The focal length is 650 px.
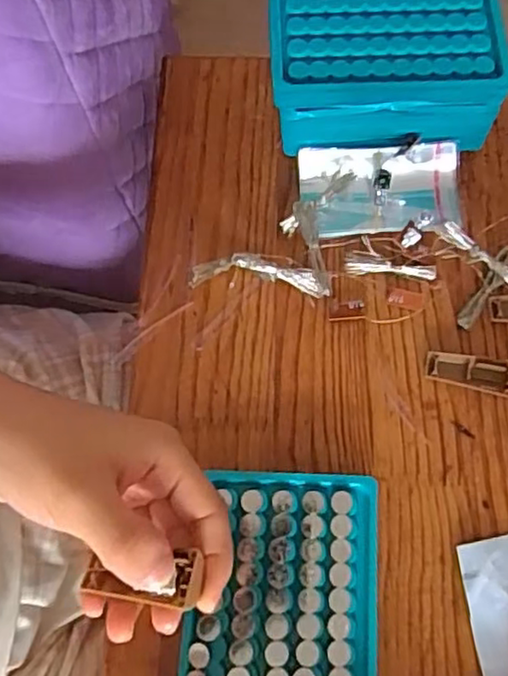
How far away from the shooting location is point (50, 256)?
459mm

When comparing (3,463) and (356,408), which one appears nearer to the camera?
(3,463)

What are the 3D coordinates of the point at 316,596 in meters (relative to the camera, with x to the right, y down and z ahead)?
(0.033, 0.126, 0.333)

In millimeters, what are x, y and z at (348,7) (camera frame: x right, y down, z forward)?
(55, -191, 352)

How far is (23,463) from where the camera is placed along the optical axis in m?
0.25

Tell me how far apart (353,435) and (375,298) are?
0.271 feet

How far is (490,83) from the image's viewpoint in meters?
0.33

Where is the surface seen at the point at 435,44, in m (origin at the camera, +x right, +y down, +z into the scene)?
(0.102, -0.165, 0.339)

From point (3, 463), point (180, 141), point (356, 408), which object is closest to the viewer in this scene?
point (3, 463)

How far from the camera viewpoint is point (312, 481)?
1.148ft

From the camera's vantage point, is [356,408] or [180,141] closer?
[356,408]

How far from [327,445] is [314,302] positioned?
0.09 m

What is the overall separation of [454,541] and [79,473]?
0.21 metres

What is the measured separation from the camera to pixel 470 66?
333 mm

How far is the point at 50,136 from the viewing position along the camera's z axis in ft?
1.15

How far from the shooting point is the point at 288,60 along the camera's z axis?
0.34m

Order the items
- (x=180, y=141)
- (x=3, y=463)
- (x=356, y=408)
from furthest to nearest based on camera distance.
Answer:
(x=180, y=141)
(x=356, y=408)
(x=3, y=463)

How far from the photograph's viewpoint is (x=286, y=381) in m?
0.38

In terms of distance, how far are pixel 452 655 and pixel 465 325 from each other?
17.7cm

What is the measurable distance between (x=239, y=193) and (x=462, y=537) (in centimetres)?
24.5

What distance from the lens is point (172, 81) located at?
437 mm

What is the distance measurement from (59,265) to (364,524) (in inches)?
10.84
